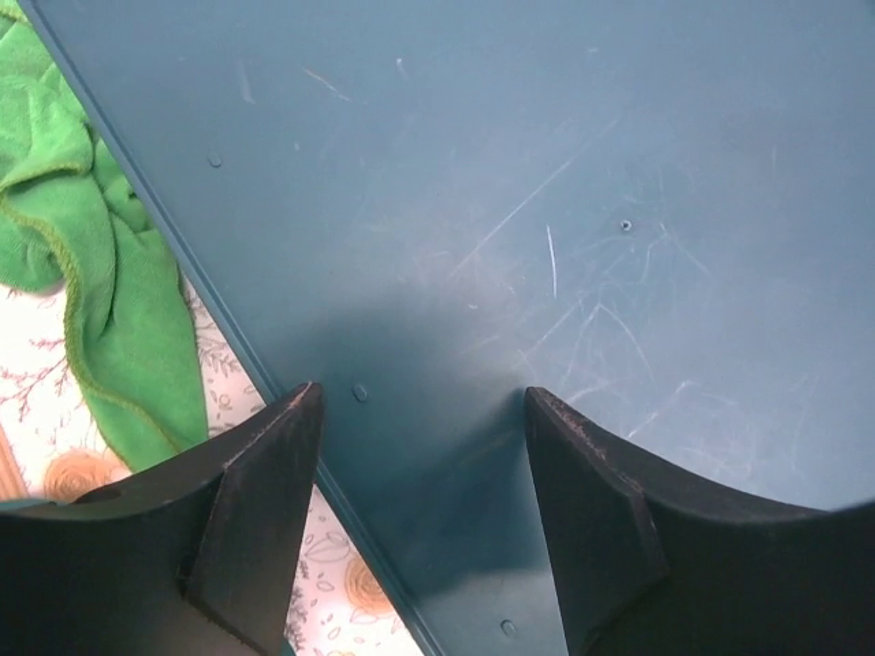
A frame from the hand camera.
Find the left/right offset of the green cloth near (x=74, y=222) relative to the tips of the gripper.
left by 168 millimetres
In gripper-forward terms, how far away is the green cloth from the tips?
120 millimetres
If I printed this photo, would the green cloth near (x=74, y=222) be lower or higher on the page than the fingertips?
higher
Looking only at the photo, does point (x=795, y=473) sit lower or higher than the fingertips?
lower
